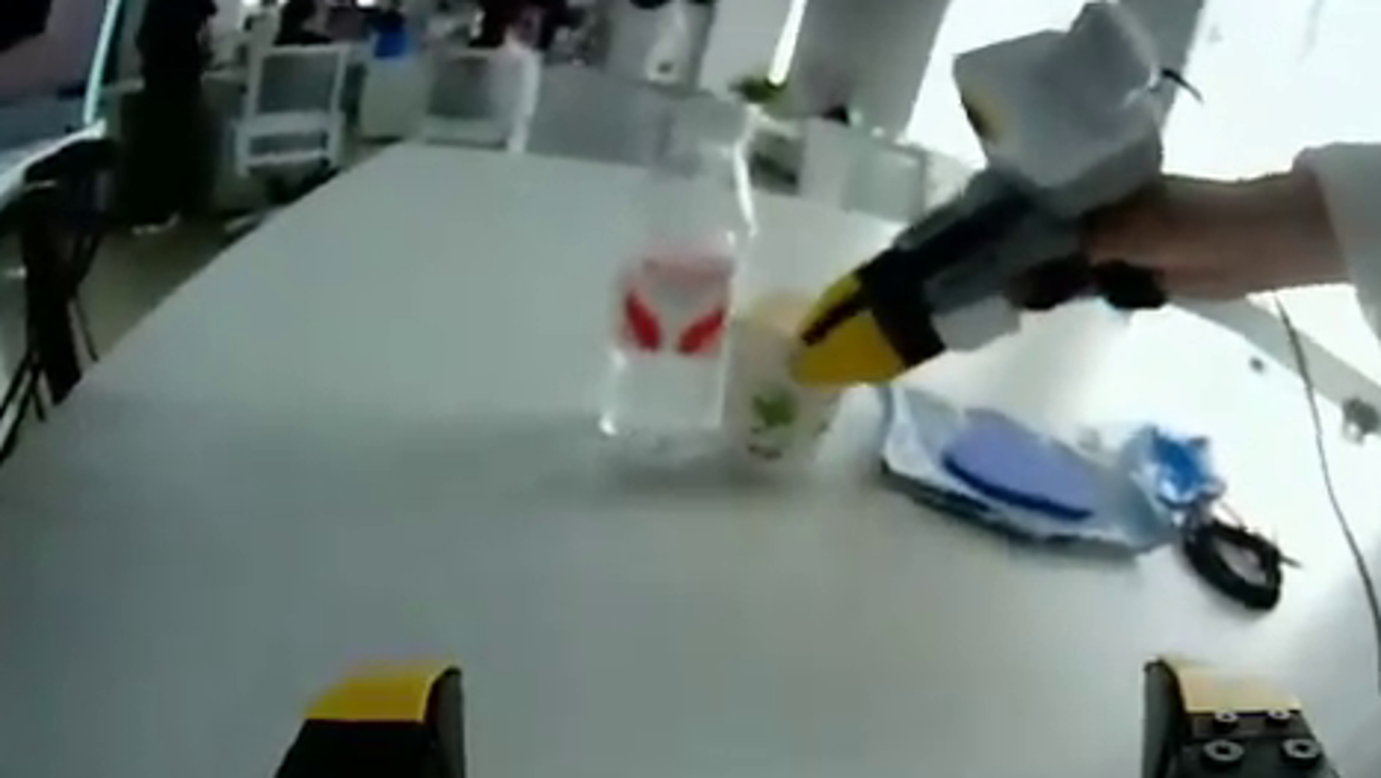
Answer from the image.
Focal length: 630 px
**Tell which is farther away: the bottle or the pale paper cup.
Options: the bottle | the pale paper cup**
the pale paper cup

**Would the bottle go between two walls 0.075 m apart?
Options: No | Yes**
Yes

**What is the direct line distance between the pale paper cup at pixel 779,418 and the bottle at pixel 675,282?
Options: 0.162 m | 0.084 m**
0.084 m

